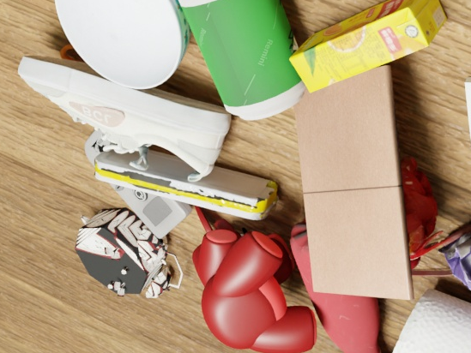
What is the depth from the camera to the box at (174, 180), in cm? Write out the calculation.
Edges: (95, 157), (274, 204)
Real span across the line of sight ≈ 20.8 cm
Span in pixels = sqrt((274 - 95)^2 + (204 - 157)^2) = 185 px
Focal length ≈ 790 px
Distance = focal length * real span / span in pixels = 790 * 20.8 / 185 = 88.8 cm
